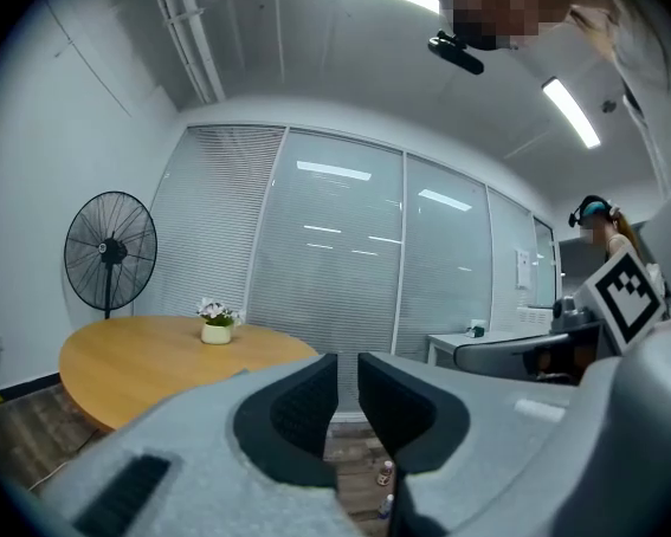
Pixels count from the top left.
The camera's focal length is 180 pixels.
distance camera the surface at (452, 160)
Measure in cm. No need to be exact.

About 155 centimetres.

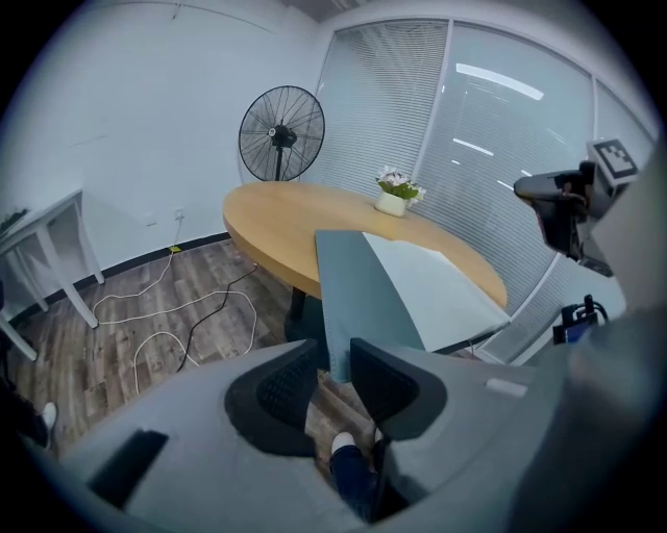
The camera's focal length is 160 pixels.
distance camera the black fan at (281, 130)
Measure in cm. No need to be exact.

About 94 centimetres.

